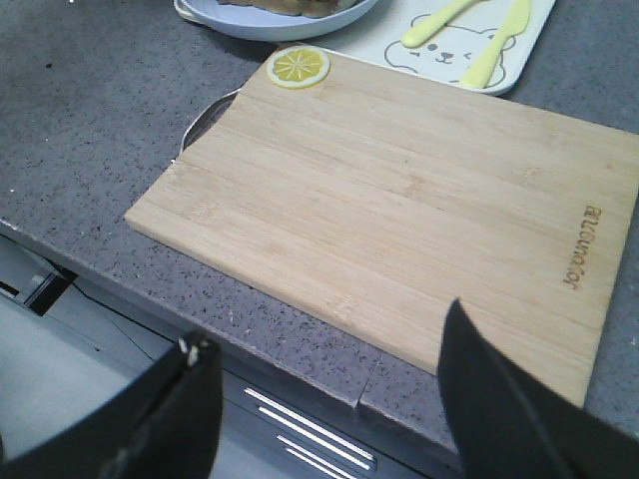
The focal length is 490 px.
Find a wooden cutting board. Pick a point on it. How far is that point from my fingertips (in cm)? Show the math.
Where the fingertips would meet: pixel (329, 362), depth ≈ 11.7 cm
Wooden cutting board: pixel (373, 195), depth ≈ 36.7 cm
Forward = object depth - fingertip depth = 36.7 - 11.7 = 25.0 cm
Right of the fingertips ≈ 4.0 cm
Down from the fingertips ≈ -5.7 cm
Distance = √(forward² + right² + down²) = √(25.0² + 4.0² + (-5.7)²) = 26.0 cm
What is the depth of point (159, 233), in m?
0.37
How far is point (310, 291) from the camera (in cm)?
32.7
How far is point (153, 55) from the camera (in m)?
0.51
